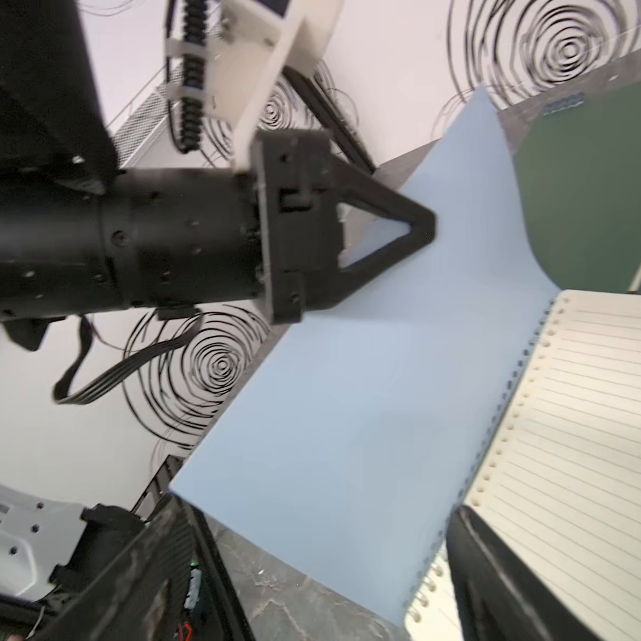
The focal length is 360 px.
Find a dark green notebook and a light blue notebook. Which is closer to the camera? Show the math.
Dark green notebook: at (608, 161), depth ≈ 34.6 cm
Light blue notebook: at (334, 466), depth ≈ 19.7 cm
Depths: 19.7 < 34.6
Answer: light blue notebook
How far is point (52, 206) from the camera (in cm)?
12.5
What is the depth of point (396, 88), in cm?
69.3
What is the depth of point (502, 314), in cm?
25.7
